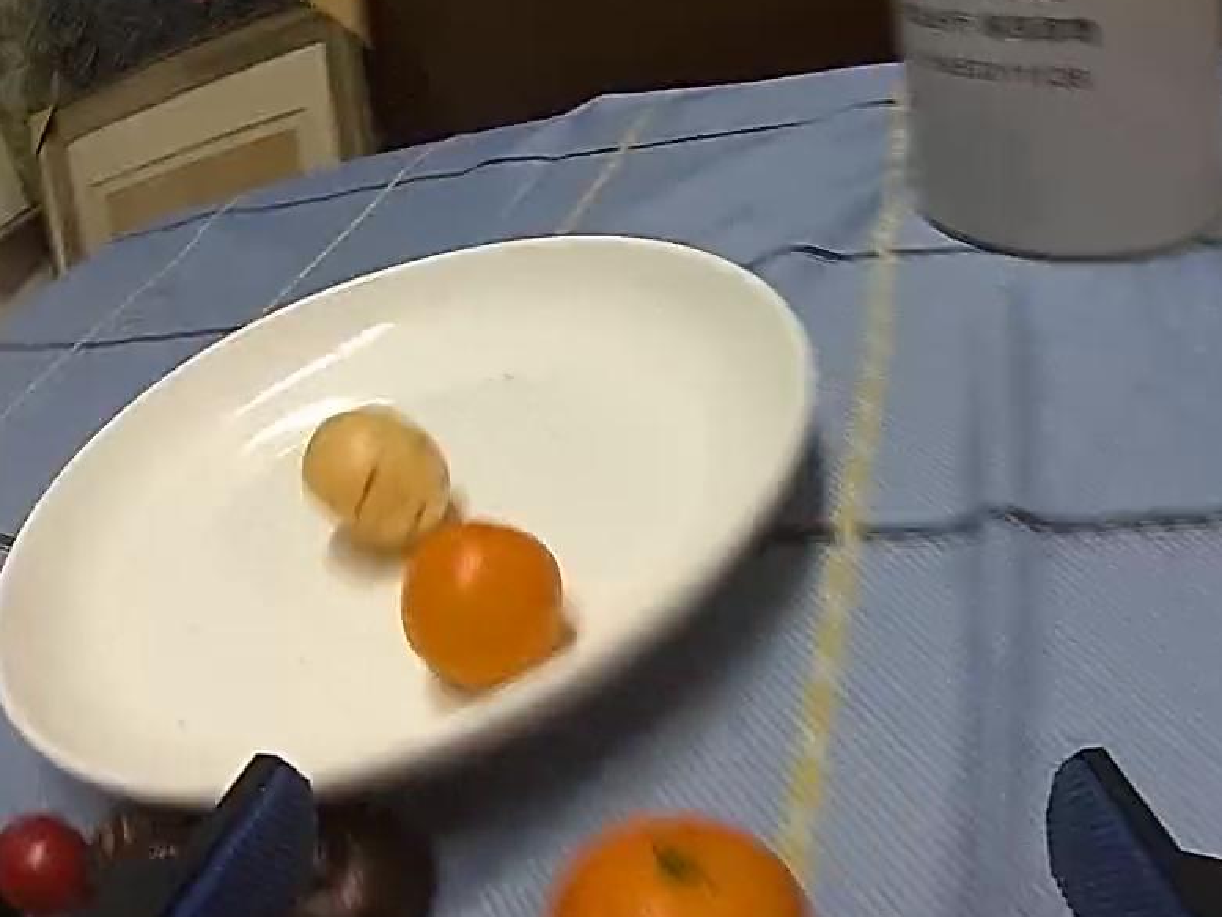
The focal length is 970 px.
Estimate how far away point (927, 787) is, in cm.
18.7
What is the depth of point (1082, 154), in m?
0.32
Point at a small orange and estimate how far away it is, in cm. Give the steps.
Pixel: (483, 606)
Edge pixels: (406, 639), (557, 564)
Span in the image = √((557 - 406)² + (639 - 564)²) = 169 px
Physical span ≈ 3.8 cm
Depth = focal length · physical span / span in the image = 970 · 3.8 / 169 = 21.8 cm
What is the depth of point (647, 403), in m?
0.30
